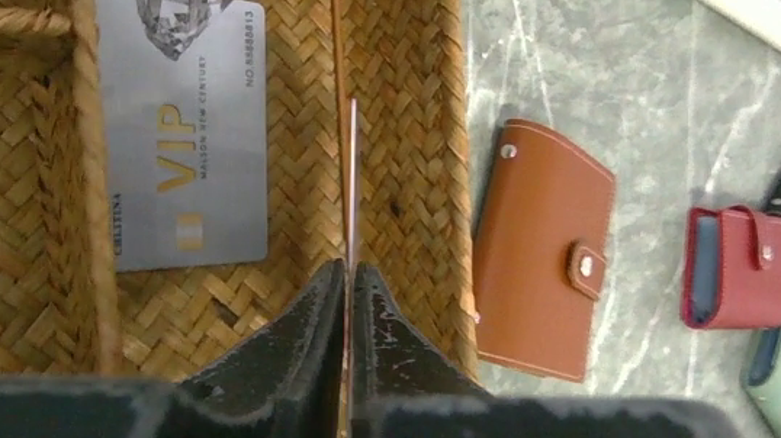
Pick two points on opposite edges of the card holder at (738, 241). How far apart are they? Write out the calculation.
Actual size ≈ 7.7 cm
Edges: (734, 328), (744, 206)
Apparent size = √((744 − 734)² + (328 − 206)²) = 122 px
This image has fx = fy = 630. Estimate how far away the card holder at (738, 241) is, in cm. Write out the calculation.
Depth = focal length × actual size / apparent size = 630 × 7.7 / 122 = 39.8 cm
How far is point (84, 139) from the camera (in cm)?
12.2
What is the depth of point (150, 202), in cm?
18.6
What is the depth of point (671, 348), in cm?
37.7
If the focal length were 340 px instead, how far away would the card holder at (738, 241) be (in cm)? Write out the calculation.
Depth = focal length × actual size / apparent size = 340 × 7.7 / 122 = 21.5 cm
